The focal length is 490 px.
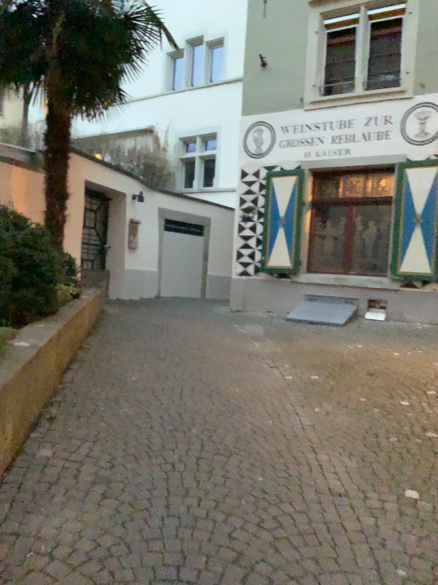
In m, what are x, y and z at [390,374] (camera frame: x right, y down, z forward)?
(1.71, 0.88, 4.85)

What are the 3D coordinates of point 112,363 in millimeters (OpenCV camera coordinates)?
(-998, 724, 4574)

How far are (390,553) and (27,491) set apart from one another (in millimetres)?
1639

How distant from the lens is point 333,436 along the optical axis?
11.0 ft

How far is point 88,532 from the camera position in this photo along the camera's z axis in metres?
2.00

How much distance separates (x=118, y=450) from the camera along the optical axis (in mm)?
2768

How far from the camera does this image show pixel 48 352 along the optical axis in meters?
3.22

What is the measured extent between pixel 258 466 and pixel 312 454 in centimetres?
43

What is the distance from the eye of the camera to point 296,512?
2344 mm

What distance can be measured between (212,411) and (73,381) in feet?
3.78

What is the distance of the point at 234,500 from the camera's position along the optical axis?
7.82ft

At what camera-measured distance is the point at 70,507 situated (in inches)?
85.0

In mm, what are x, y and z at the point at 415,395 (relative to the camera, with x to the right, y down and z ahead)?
(1710, 946, 4227)

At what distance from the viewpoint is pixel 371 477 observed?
2.76 m

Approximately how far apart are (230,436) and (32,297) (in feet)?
6.50

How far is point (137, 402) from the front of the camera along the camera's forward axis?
11.8 ft

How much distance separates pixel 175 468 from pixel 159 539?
2.03ft
